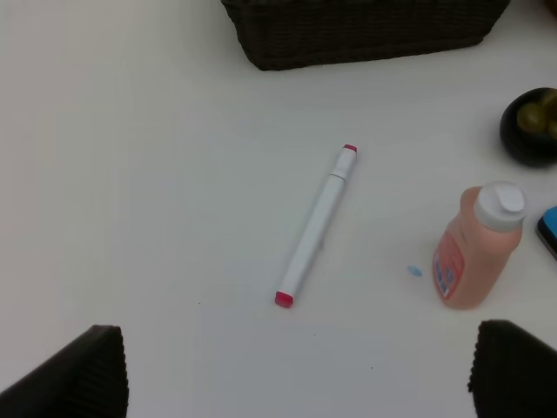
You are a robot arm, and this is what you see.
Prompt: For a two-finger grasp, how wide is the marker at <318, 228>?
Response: 1.6cm

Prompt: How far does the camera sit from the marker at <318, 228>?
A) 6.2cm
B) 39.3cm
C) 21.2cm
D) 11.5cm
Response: B

